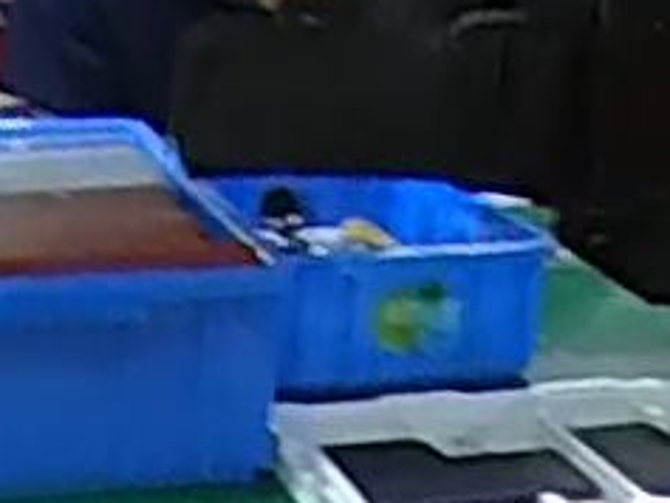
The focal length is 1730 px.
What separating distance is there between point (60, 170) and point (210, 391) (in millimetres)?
156

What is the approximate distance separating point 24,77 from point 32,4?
0.07 metres

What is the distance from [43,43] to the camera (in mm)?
1231

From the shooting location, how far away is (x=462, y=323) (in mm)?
740

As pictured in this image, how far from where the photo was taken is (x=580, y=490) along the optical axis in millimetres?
648

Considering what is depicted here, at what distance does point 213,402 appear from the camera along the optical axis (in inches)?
25.47

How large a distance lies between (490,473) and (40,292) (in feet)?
0.65

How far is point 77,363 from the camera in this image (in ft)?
2.01

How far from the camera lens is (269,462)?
0.66 meters

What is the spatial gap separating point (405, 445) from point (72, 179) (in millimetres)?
182

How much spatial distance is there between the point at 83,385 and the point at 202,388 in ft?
0.15

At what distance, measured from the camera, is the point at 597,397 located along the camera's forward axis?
0.69 meters

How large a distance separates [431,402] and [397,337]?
0.06 metres

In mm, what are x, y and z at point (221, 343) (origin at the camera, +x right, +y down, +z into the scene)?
(-41, 33, 625)

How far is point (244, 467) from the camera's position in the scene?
67.1cm

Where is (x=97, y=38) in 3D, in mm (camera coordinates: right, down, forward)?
(-169, -152, 1219)

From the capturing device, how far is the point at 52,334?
602 millimetres

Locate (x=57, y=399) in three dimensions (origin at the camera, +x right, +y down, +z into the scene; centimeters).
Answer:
(-10.1, 5.4, 62.4)
